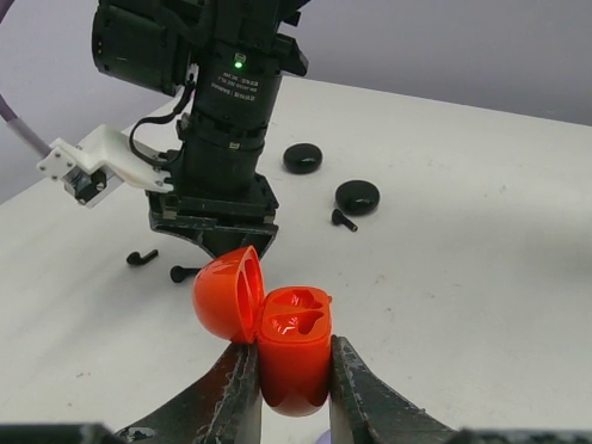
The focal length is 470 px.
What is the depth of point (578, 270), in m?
0.436
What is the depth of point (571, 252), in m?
0.453
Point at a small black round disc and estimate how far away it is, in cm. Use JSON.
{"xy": [302, 160], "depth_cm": 57.2}
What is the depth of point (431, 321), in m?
0.401
